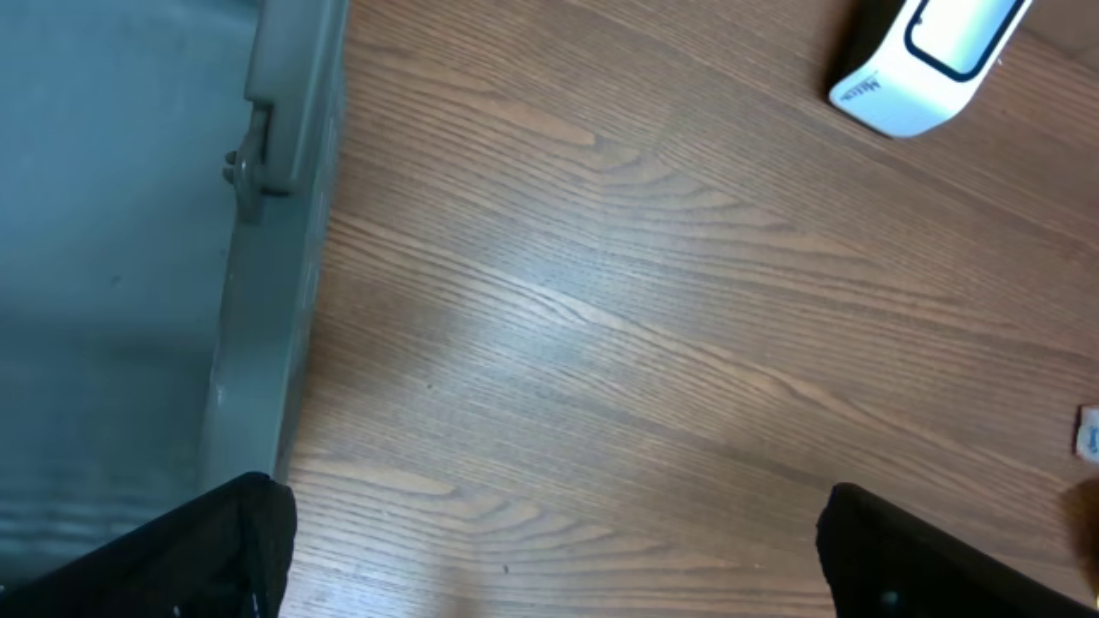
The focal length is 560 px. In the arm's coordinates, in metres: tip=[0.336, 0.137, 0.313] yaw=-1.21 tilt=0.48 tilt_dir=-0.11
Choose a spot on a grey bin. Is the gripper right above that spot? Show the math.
Grey bin: at (162, 256)
Spot straight below the gripper: (449, 344)
Gap right in the image ≈ -0.185 m
Gap up in the image ≈ 0.059 m
Image right, in the arm's axes = (cos(yaw), sin(yaw)) = (cos(-1.21), sin(-1.21)) = (0.353, -0.936)
Image up, in the arm's axes = (-sin(yaw), cos(yaw)) = (0.936, 0.353)
Move = gap right × image right + gap up × image up = -0.185 × (0.353, -0.936) + 0.059 × (0.936, 0.353) = (-0.010, 0.194) m
New position = tip + move = (0.336, 0.137) + (-0.010, 0.194) = (0.326, 0.331) m
Distance to move = √((-0.010)² + 0.194²) = 0.194 m
Lined up (within 0.02 m)? 0.194 ≥ 0.02, so no
